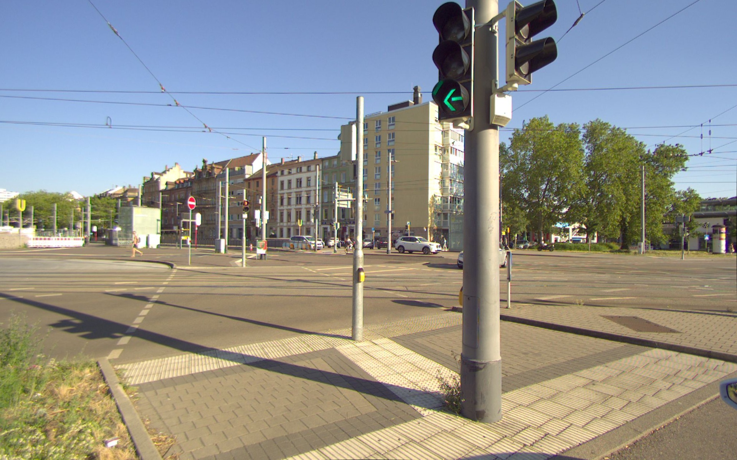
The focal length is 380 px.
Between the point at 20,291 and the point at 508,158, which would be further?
the point at 508,158

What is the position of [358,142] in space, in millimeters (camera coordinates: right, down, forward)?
(-189, -1294, 5649)

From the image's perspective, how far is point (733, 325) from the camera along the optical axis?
20.3ft

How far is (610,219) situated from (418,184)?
2902 cm

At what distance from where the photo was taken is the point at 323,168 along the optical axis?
7583 centimetres

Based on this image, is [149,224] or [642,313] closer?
[642,313]

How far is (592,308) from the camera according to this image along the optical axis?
24.2 ft

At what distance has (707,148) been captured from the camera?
16943 mm

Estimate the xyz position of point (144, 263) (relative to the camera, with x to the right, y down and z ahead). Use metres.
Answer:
(-10.93, 1.42, 18.23)

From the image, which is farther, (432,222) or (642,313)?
(432,222)

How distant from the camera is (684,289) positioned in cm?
1108

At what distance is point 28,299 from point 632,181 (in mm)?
65748

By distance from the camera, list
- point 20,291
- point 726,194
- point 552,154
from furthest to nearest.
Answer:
point 726,194 > point 552,154 > point 20,291

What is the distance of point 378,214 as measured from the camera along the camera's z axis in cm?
6691

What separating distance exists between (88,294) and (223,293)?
10.3ft

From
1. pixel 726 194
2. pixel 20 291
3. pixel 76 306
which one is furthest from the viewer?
pixel 726 194

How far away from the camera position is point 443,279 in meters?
13.1

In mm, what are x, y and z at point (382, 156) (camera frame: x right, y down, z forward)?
(1906, -12929, 66543)

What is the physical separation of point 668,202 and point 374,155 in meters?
49.0

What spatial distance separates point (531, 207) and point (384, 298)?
5467 cm

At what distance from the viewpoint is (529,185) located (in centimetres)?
5579

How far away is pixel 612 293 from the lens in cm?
1021

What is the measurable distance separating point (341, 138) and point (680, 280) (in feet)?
47.6
